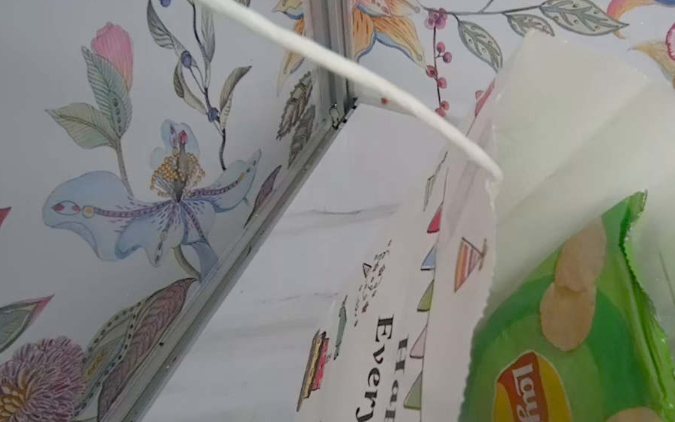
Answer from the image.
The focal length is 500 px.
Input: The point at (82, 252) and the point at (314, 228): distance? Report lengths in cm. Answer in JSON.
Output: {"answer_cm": 19.0}
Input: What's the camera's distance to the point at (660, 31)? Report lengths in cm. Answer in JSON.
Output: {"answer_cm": 47.6}
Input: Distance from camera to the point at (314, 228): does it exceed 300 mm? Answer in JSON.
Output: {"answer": true}
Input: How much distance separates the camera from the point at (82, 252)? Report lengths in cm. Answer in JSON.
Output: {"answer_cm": 40.7}
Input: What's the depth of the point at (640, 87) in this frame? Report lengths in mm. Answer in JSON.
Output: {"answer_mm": 168}
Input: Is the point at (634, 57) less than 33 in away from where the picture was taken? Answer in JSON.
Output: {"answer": true}
